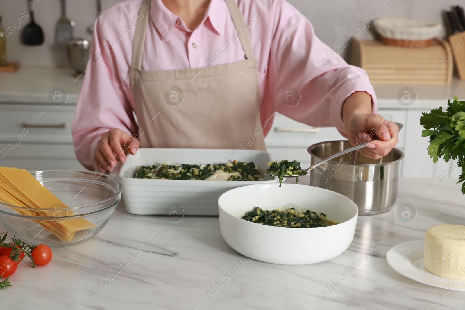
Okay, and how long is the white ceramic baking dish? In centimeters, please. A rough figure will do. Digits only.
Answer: 27
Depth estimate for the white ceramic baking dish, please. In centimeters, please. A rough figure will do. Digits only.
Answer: 120
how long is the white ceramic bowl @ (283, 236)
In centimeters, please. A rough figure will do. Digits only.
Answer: 23
